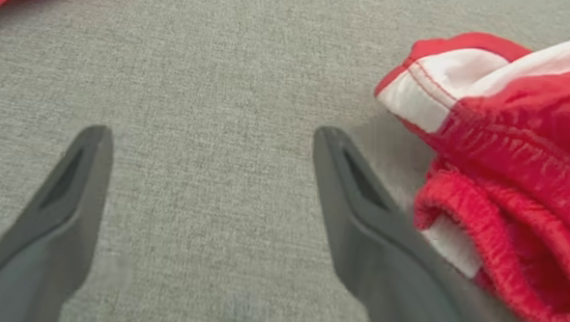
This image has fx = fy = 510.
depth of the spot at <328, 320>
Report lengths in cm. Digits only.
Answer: 15.3
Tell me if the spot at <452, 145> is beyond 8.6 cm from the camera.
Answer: Yep
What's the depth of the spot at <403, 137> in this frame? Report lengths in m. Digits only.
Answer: 0.208
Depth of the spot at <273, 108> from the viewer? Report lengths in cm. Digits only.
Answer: 20.1
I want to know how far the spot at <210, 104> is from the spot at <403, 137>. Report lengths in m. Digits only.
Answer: 0.077
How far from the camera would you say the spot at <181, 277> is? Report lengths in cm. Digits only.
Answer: 14.9
